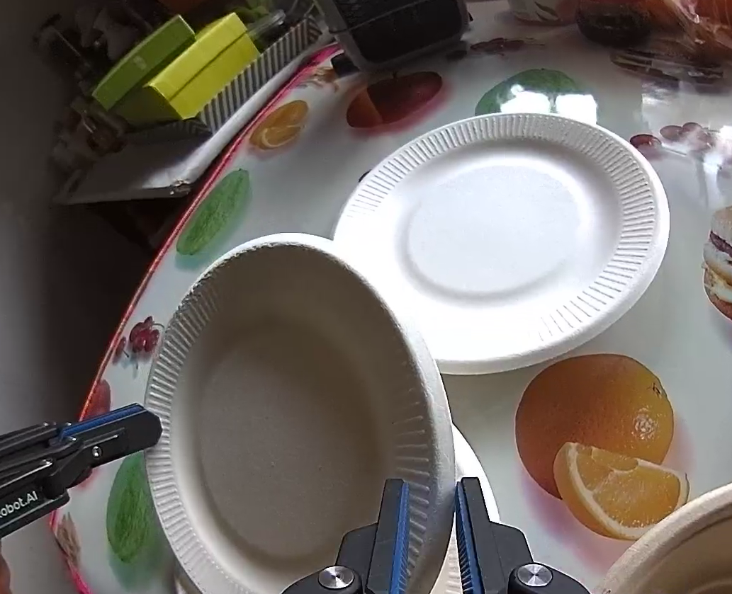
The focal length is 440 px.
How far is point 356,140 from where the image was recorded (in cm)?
32.7

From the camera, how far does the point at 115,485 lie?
0.264 metres

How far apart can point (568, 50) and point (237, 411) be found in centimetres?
35.7

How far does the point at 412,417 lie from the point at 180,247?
311mm

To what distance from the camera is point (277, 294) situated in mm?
176

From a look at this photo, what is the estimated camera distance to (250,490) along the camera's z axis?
16.8 cm

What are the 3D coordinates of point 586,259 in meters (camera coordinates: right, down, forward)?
(0.098, -0.020, 0.180)

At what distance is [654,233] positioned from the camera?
0.159 meters

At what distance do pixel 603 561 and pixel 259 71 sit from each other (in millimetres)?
599

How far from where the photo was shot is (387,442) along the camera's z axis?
0.137 m

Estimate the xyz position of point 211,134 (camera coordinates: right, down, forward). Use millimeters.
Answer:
(-195, -208, 499)

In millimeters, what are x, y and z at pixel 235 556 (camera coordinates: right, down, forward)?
(-63, 111, 164)

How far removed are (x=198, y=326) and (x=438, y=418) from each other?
12.8 cm

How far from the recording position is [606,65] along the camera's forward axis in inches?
10.50

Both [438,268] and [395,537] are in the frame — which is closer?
[395,537]

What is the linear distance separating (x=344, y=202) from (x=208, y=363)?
144mm

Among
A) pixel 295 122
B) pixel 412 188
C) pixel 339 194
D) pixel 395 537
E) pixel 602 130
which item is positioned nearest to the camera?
pixel 395 537

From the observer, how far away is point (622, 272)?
160mm

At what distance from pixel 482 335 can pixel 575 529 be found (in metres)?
0.088

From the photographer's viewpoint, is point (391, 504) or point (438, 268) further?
point (438, 268)

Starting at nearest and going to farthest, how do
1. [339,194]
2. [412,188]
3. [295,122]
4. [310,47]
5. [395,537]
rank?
[395,537] → [412,188] → [339,194] → [295,122] → [310,47]

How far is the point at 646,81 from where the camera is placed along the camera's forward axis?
0.794 feet

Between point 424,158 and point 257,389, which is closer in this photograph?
point 257,389
